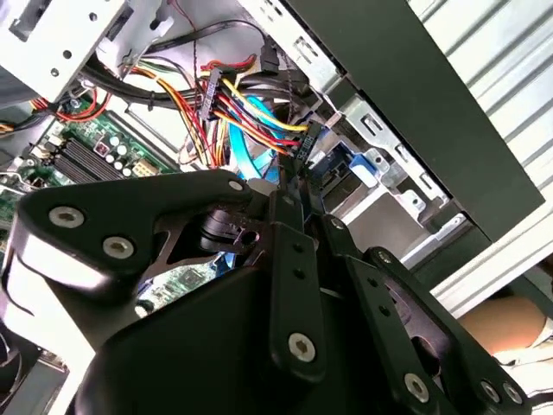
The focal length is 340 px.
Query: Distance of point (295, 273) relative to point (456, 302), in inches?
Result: 17.8
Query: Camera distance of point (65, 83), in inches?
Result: 6.1
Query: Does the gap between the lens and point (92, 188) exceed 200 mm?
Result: no
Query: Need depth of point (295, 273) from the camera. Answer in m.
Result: 0.083
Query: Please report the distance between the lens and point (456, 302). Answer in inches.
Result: 17.8
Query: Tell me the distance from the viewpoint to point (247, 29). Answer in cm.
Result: 28.7
